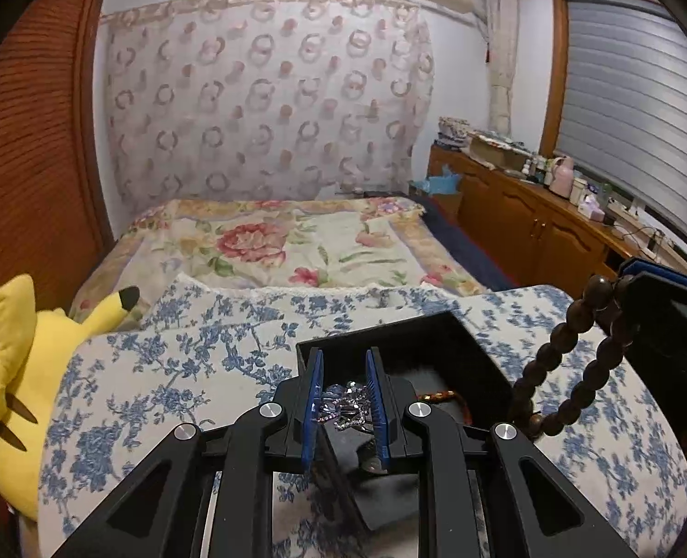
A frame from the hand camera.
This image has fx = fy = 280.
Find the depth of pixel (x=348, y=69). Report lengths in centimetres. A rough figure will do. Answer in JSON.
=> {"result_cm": 150}
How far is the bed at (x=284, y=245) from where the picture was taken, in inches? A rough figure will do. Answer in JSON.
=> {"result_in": 38}
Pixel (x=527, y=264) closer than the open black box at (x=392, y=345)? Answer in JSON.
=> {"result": false}
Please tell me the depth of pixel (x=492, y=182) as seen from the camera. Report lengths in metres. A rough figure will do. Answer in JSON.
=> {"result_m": 1.46}
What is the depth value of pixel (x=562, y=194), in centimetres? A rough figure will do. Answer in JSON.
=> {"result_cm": 118}
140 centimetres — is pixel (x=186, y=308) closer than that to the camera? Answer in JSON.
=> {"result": true}
